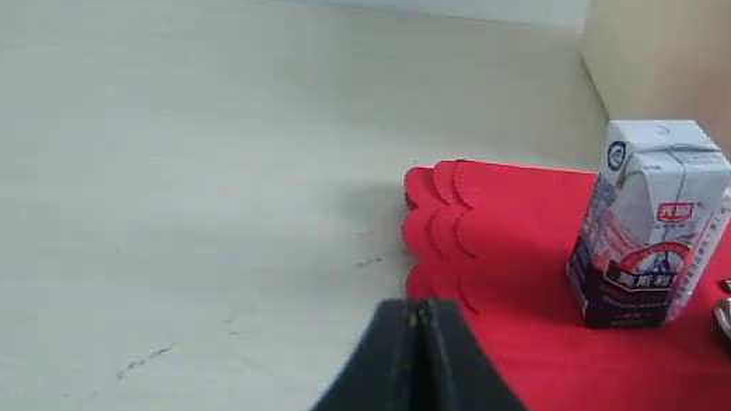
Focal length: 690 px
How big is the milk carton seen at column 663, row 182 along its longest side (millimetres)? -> 105 millimetres
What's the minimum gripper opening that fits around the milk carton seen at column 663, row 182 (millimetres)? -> 52 millimetres
